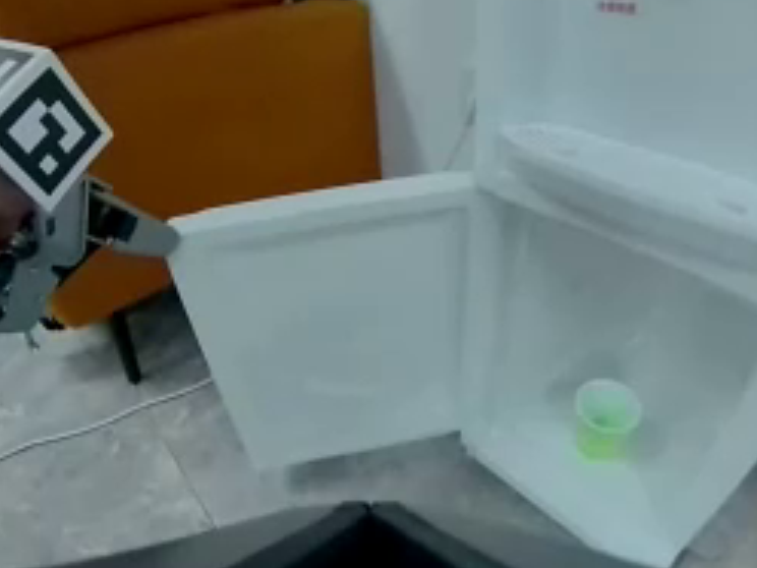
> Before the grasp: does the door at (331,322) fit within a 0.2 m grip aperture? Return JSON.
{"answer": false}
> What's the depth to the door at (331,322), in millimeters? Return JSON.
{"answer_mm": 424}
